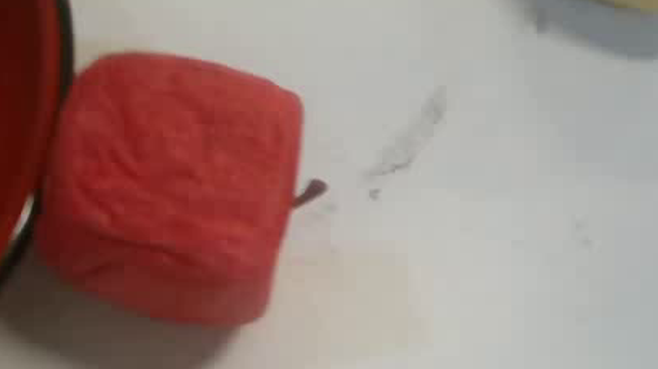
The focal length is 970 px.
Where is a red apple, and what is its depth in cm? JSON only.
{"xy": [174, 186], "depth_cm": 23.2}
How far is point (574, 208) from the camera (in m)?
0.332
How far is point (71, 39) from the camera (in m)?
0.266
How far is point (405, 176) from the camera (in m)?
0.318
